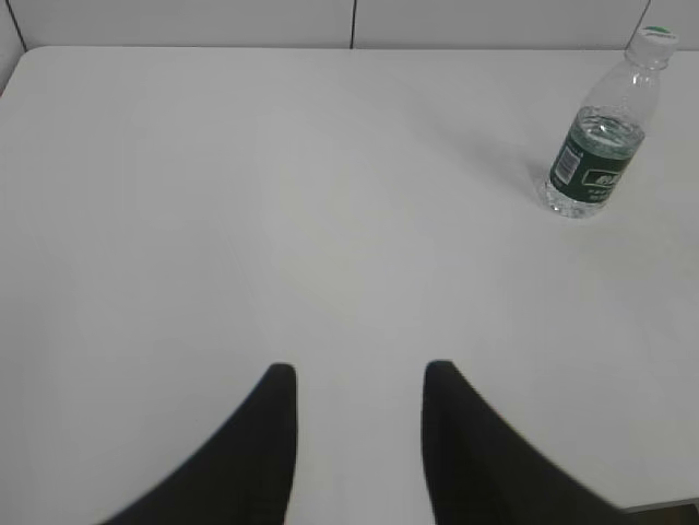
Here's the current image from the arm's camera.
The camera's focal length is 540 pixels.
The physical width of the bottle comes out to 6cm.
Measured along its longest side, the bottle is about 17cm.
